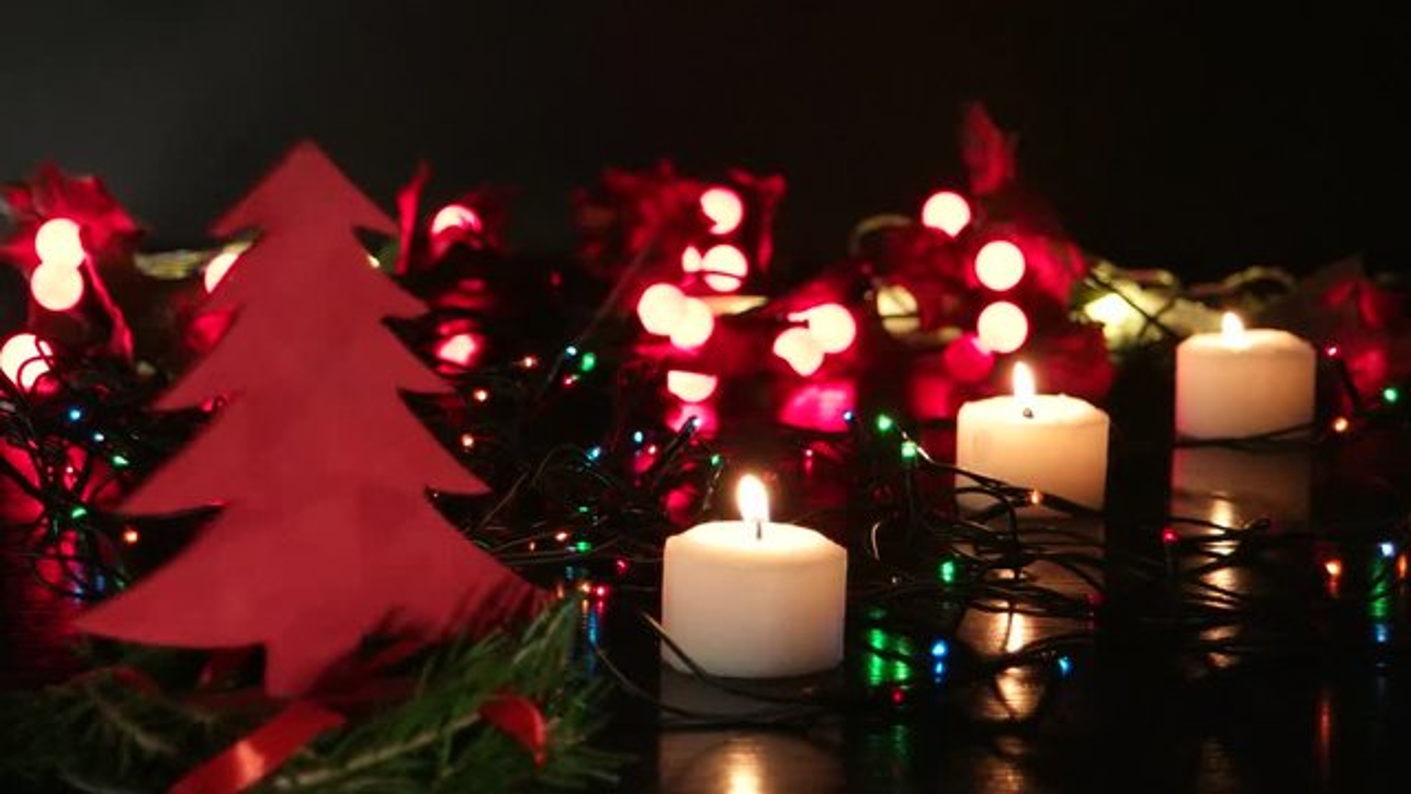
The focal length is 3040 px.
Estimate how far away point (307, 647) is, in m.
0.806
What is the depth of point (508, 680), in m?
0.777
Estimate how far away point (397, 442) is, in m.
0.818
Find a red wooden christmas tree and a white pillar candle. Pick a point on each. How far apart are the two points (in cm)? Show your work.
Red wooden christmas tree: at (309, 462), depth: about 80.7 cm
White pillar candle: at (755, 594), depth: about 86.6 cm
Offset in the image plane: about 12.5 cm
Depth offset = 86.6 - 80.7 = 5.9 cm
Distance = sqrt(offset in the image plane^2 + depth offset^2) = sqrt(12.5^2 + 5.9^2) = 13.8 cm
